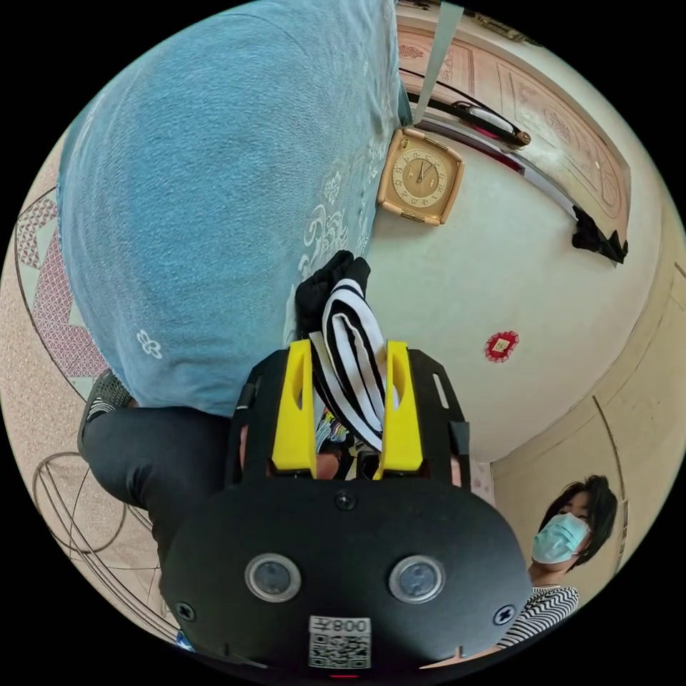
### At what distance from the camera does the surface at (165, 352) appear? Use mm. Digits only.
121

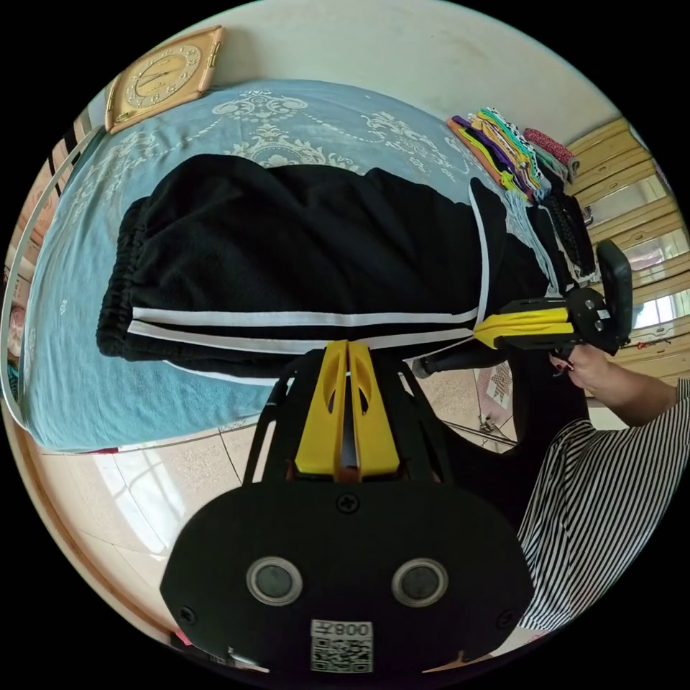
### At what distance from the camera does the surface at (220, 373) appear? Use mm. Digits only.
196

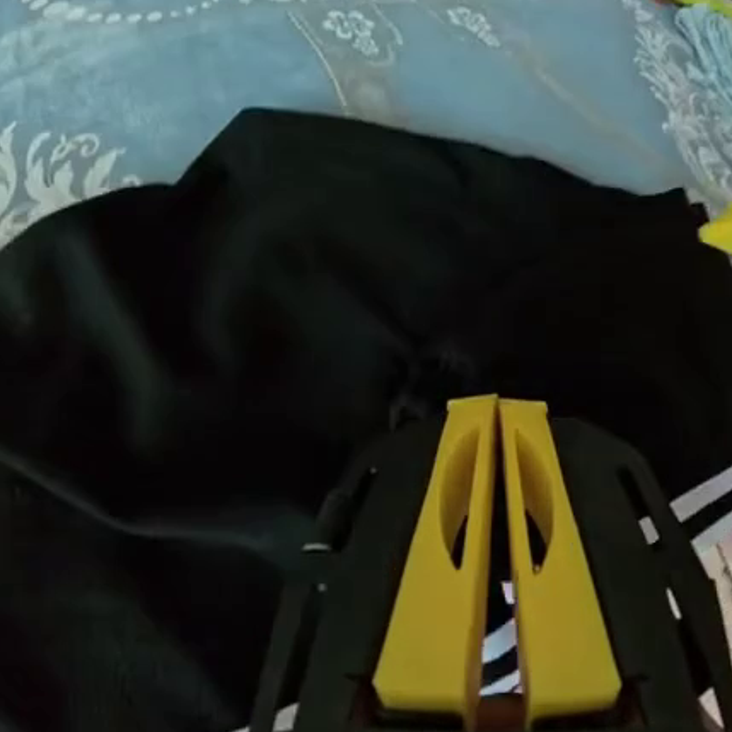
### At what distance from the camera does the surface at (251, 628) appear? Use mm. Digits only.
206

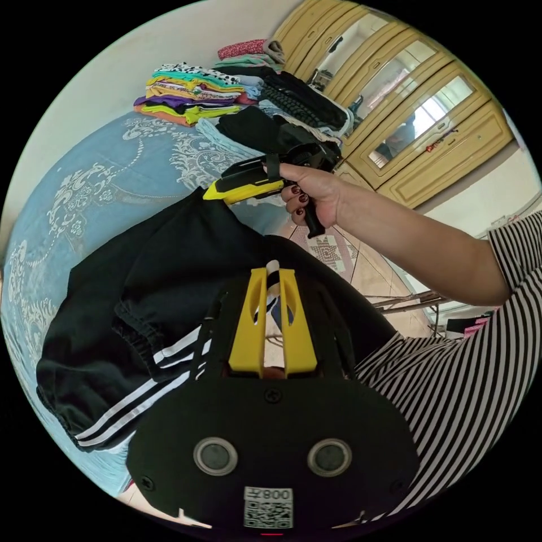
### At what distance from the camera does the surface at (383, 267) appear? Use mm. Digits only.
1844

